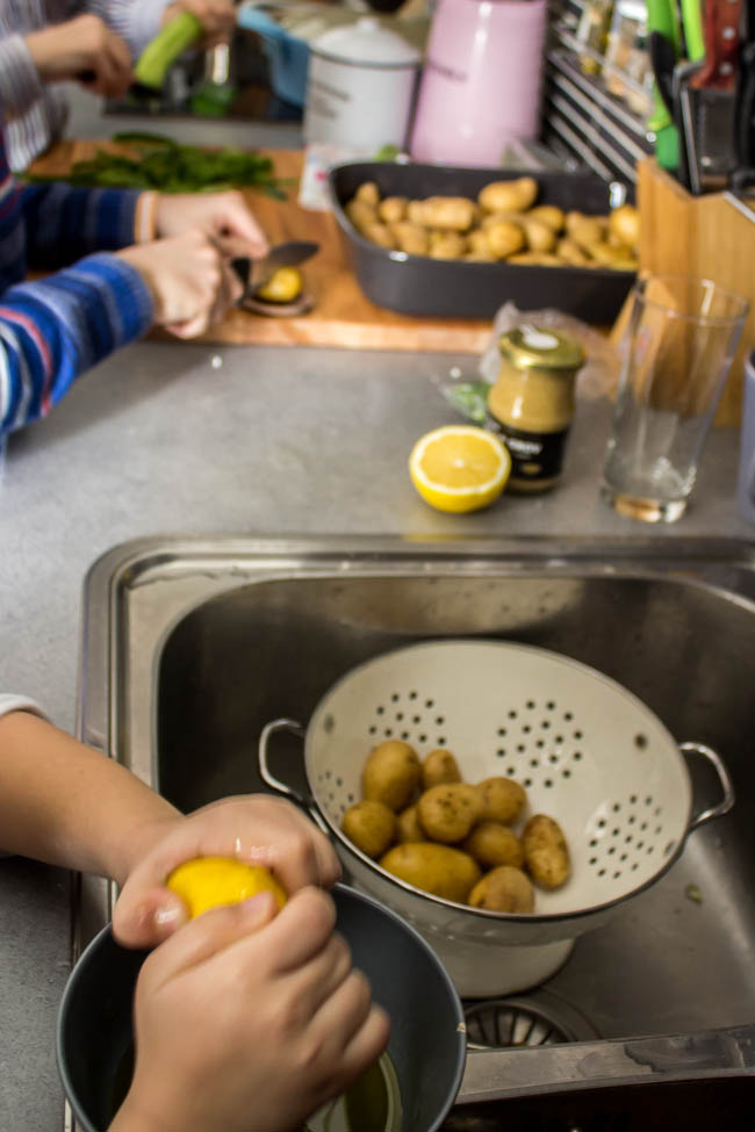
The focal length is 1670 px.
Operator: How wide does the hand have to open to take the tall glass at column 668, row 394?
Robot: 2.6 inches
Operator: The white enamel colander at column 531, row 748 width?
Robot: 10.2 inches
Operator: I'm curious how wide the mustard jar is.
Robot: 2.2 inches
